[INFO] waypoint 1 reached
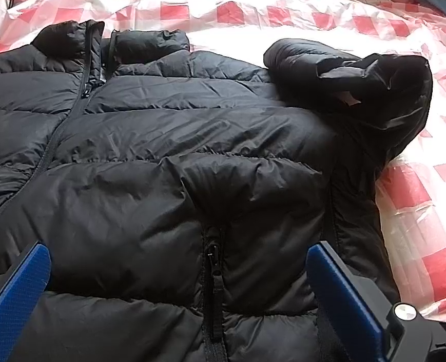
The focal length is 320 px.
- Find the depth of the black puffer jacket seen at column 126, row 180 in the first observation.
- Looks like 18.7 cm.
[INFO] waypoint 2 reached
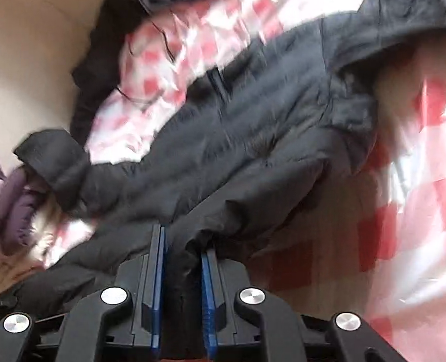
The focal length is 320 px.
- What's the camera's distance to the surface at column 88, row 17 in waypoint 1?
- Roughly 50.1 cm from the viewpoint.
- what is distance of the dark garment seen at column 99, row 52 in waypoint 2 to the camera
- Around 106.8 cm.
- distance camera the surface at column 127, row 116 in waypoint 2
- 99.9 cm or so.
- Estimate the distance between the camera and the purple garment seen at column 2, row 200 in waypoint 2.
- 62.2 cm.
